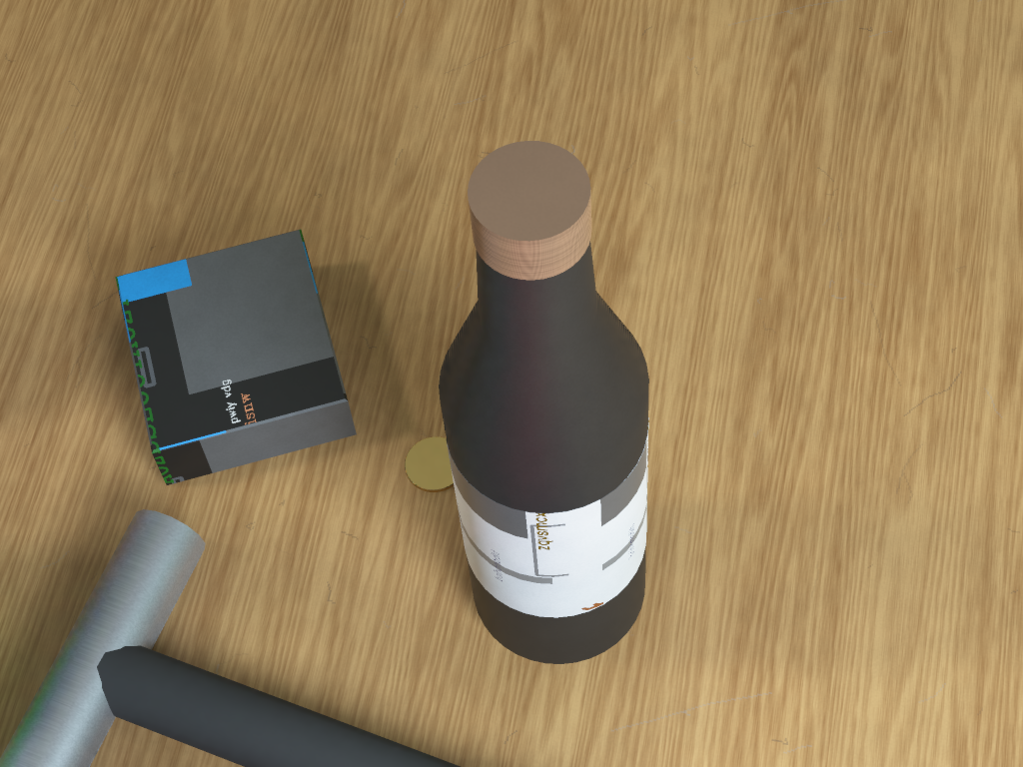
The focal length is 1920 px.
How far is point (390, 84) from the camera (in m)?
0.78
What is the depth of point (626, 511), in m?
0.57
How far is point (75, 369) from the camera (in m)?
0.72
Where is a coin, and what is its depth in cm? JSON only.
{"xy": [430, 465], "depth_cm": 68.8}
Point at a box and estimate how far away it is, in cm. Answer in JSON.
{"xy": [233, 358], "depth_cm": 68.7}
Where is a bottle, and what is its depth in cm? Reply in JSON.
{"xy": [545, 418], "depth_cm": 51.7}
